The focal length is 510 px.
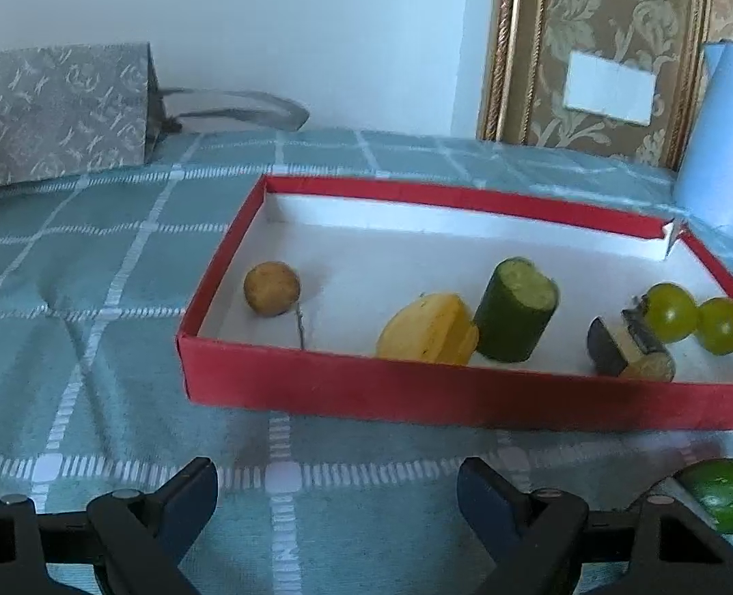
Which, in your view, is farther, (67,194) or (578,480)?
(67,194)

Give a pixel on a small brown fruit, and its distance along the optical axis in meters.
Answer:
(272,288), 0.239 meters

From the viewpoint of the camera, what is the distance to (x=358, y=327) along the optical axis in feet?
0.81

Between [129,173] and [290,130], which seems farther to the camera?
[290,130]

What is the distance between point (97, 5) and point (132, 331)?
626mm

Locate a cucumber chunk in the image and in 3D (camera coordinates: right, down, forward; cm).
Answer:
(518, 310), at (6.7, 0.5, 21.9)

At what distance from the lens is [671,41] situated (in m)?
0.65

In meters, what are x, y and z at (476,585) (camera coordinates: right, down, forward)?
(0.036, 0.089, 0.140)

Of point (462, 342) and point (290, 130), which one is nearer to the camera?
point (462, 342)

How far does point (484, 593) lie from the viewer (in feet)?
0.20

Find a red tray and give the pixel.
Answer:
(481, 396)

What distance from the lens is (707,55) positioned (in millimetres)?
464

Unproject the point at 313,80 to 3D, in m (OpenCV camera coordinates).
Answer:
(-0.075, -0.321, 0.705)

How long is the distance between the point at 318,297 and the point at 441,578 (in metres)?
0.16

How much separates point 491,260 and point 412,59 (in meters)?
0.52

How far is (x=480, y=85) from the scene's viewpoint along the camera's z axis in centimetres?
66.3

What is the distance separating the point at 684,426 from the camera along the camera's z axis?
0.656 feet

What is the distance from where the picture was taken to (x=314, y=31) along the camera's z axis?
66.8 centimetres

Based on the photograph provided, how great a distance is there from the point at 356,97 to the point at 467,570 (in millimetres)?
703

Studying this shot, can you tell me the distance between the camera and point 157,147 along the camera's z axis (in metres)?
0.48
